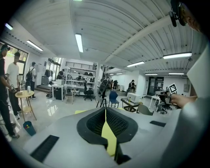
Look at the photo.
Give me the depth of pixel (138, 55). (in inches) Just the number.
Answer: 103
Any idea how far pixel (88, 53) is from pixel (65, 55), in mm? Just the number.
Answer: 2169
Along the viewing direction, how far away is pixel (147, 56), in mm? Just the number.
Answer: 2349
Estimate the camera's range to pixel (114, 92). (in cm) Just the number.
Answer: 273
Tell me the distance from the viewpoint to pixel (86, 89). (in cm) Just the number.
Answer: 341
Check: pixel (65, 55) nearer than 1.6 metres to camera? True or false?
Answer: false
